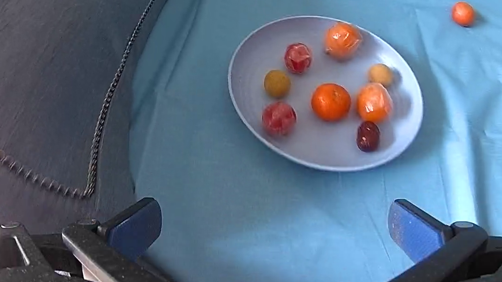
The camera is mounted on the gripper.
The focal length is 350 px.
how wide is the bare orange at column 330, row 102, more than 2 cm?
Yes.
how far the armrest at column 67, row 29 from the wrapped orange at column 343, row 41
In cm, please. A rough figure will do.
27 cm.
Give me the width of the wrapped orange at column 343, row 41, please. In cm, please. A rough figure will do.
4 cm.
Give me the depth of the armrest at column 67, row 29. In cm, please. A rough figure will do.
22 cm.
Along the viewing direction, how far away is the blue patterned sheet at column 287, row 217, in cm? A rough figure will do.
28 cm.
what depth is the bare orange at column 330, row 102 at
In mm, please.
325 mm.
